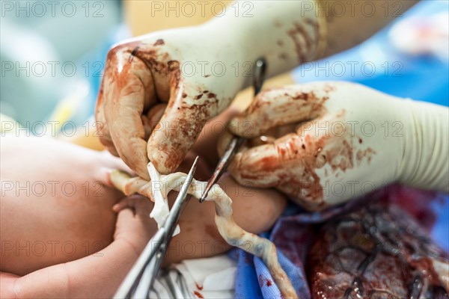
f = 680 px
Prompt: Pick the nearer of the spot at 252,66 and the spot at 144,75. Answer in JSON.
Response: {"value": "spot at 144,75"}

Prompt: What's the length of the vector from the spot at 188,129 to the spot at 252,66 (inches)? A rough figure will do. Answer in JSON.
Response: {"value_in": 3}

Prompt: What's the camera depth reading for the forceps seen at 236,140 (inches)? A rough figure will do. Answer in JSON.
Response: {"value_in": 15}

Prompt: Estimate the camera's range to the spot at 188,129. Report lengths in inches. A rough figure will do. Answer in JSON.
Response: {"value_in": 14}

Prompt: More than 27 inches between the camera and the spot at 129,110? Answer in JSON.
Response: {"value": false}

